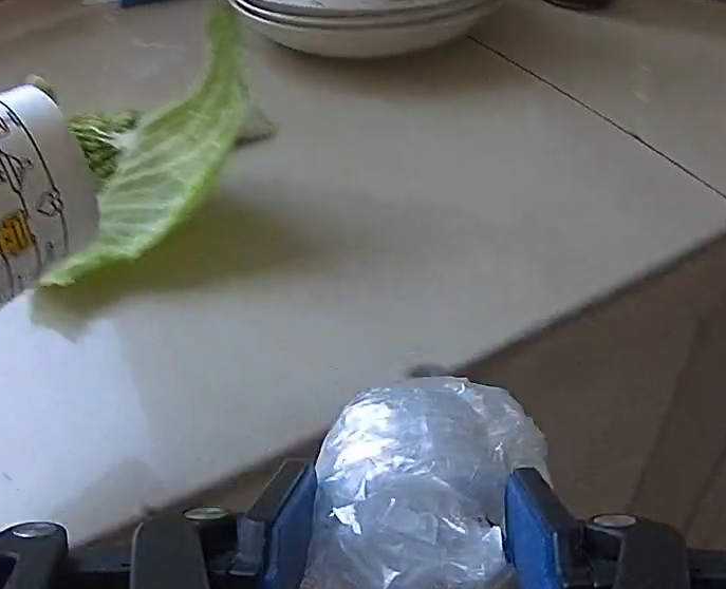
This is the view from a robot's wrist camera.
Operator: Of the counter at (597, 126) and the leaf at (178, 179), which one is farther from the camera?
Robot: counter
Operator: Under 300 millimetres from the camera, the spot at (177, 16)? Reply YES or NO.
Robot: NO
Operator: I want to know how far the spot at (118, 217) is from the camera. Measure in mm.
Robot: 347
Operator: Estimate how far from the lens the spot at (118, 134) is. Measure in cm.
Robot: 39.9
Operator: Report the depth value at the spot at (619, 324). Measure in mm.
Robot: 321
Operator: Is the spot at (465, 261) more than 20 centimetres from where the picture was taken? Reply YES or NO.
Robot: YES
